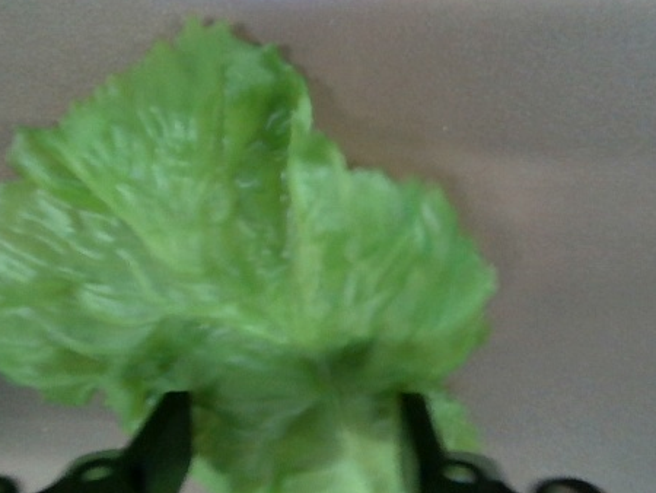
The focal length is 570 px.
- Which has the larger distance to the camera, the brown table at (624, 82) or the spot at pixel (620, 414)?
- The spot at pixel (620, 414) lies farther out.
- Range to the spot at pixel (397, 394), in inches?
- I'd estimate 5.6 inches.
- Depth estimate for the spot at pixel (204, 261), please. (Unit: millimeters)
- Its depth is about 124 millimeters.
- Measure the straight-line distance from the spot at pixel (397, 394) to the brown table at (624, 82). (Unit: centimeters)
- About 9.0 centimeters.
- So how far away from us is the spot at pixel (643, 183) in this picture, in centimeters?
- The depth is 13.1 centimeters.
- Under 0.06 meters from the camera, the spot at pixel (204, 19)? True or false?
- False.
